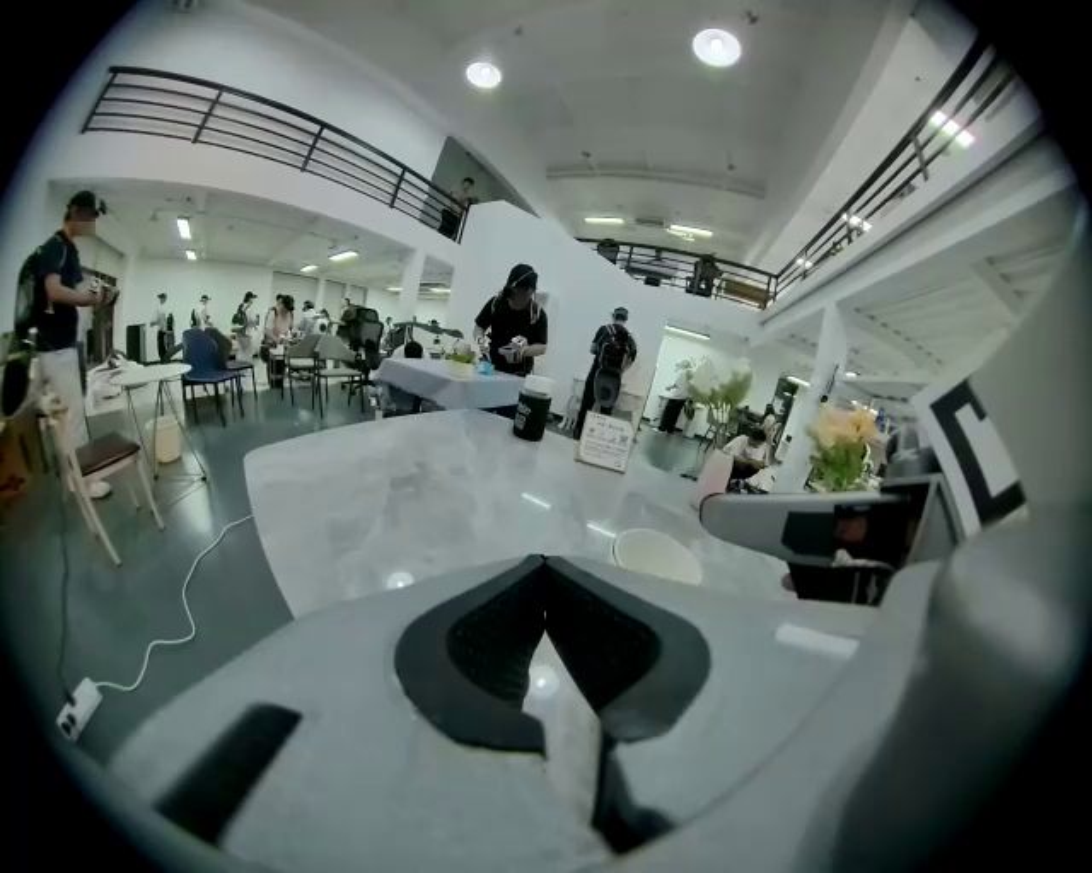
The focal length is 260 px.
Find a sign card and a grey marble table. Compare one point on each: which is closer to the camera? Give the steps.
Sign card: pixel (606, 442), depth: about 57.8 cm
Grey marble table: pixel (394, 493), depth: about 31.5 cm
Compare the depths: 31.5 < 57.8
Closer to the camera: grey marble table
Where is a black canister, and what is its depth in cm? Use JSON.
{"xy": [534, 413], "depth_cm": 62.3}
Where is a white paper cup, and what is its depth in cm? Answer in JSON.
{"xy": [657, 556], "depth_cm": 18.4}
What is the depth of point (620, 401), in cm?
331.8
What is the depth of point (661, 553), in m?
0.187
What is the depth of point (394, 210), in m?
2.791
